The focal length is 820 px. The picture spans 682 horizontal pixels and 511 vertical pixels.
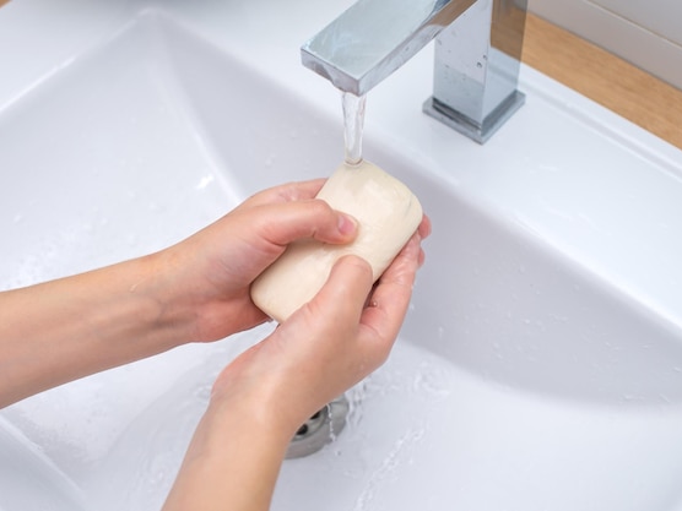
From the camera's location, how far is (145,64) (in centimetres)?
73

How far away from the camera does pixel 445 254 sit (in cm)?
62

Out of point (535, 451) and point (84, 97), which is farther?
point (84, 97)

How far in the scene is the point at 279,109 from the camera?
67cm

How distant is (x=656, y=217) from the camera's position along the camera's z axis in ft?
1.81

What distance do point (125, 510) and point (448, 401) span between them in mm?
251

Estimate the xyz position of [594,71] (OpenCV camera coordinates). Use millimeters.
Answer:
(194, -141, 632)

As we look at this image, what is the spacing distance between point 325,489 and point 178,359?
163 millimetres

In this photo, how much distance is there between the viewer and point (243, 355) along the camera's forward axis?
0.52 metres

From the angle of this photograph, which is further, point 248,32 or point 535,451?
point 248,32

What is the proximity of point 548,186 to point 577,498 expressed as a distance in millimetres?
208

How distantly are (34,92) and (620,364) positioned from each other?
497mm

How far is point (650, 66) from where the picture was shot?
624mm

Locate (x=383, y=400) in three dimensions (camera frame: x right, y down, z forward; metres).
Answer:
(0.03, 0.11, 0.64)

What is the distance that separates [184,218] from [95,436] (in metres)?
0.21

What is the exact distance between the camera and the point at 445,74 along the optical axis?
586 millimetres

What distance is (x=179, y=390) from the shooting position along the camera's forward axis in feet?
2.12

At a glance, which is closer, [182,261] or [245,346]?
[182,261]

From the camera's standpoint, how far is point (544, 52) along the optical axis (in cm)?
65

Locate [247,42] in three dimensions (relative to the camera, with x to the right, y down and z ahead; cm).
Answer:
(-8, -18, 68)

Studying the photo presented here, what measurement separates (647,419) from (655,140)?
0.20 metres
